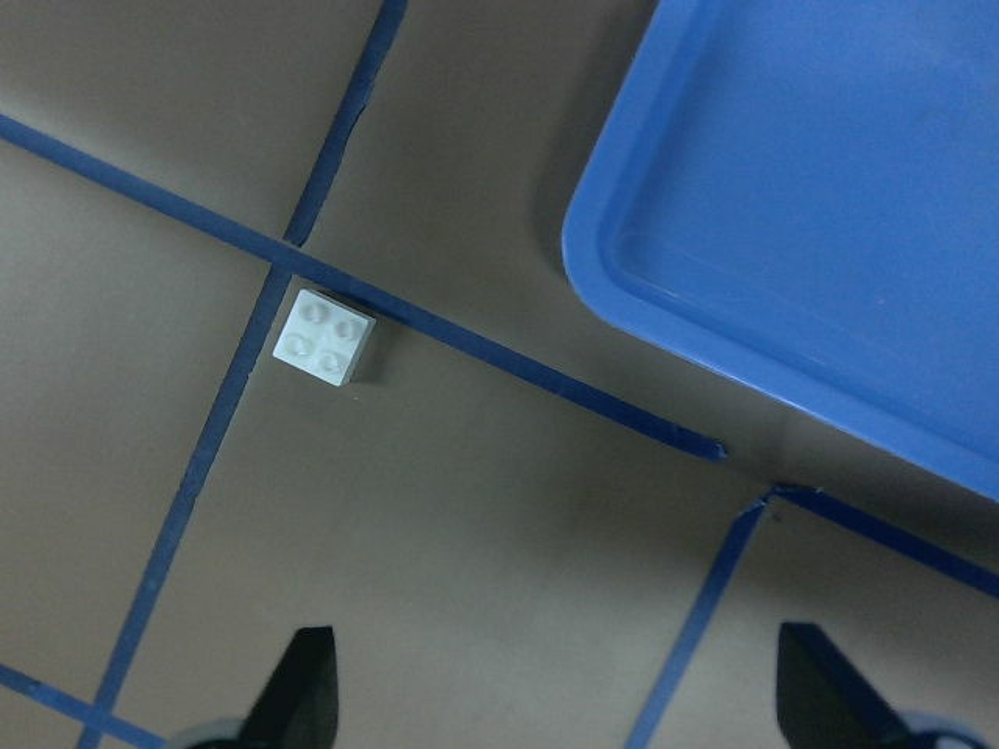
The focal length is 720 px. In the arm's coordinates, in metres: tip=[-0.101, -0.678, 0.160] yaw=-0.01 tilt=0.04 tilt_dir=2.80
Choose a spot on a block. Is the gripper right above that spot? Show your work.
Block: at (325, 336)
Going straight down, the gripper lands at: (544, 472)
Offset right in the image ~ -0.093 m
Offset up in the image ~ 0.062 m
Image right, in the arm's axes = (cos(yaw), sin(yaw)) = (cos(-0.01), sin(-0.01)) = (1.000, -0.010)
Image up, in the arm's axes = (-sin(yaw), cos(yaw)) = (0.010, 1.000)
Move = offset right * image right + offset up * image up = -0.093 * (1.000, -0.010) + 0.062 * (0.010, 1.000) = (-0.092, 0.063) m
Goal = tip + move = (-0.101, -0.678) + (-0.092, 0.063) = (-0.193, -0.615) m
Length of the move = sqrt((-0.092)**2 + 0.063**2) = 0.112 m
Lined up (within 0.02 m)? 0.112 >= 0.02, so no
